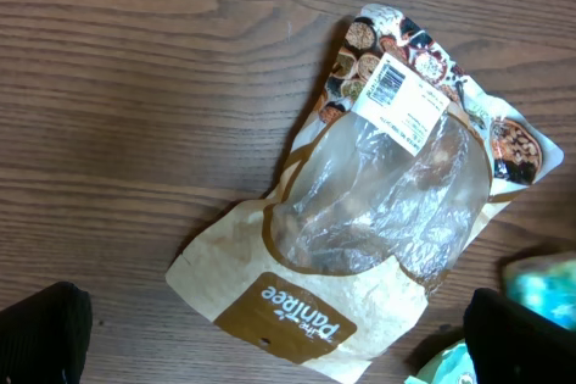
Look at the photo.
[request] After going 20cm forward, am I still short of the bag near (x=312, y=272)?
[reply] No.
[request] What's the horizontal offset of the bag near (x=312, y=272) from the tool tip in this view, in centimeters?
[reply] 2.2 right
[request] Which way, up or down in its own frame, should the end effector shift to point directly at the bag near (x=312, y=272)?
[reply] down
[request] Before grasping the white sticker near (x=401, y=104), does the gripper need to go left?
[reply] No.
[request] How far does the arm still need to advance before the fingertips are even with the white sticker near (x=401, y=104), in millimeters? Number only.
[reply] 139
